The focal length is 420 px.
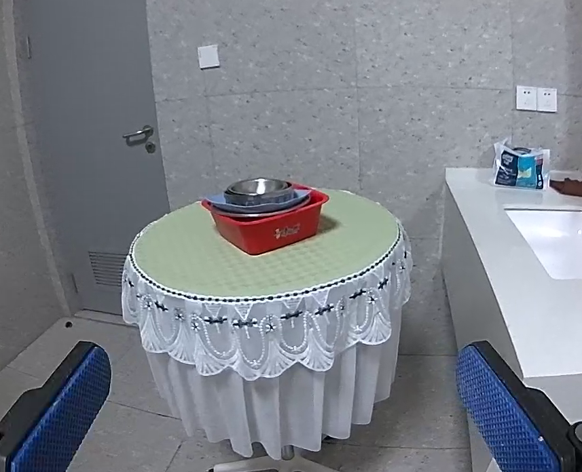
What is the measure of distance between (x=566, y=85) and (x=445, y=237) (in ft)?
2.531

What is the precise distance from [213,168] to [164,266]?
3.285ft

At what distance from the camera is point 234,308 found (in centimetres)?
62.6

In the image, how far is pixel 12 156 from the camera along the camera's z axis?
185.2 cm

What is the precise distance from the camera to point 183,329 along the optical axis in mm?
675

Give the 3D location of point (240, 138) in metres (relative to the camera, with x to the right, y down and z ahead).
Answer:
(-0.201, -0.386, 1.622)

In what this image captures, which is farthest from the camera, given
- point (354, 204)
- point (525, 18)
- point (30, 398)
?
point (525, 18)

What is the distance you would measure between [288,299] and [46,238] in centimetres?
198.2

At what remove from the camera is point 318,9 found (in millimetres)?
1387

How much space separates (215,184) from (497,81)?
1190 millimetres

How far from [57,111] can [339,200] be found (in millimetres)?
1576

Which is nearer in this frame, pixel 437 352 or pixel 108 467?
pixel 108 467

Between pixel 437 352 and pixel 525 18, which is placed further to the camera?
pixel 437 352

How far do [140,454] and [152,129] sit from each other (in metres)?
1.326

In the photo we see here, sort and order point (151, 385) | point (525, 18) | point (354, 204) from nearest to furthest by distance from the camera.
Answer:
point (354, 204), point (525, 18), point (151, 385)

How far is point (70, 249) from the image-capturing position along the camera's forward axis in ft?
6.841

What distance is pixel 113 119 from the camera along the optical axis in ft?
5.729

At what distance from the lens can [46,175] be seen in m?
1.950

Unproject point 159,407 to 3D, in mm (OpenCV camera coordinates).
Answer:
(-531, 698, 1536)

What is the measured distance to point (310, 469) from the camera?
1113 mm

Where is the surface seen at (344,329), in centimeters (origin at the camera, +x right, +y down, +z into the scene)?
(9.0, 15.6, 68.3)

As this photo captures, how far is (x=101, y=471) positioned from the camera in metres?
1.205

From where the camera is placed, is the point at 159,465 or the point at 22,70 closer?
the point at 159,465
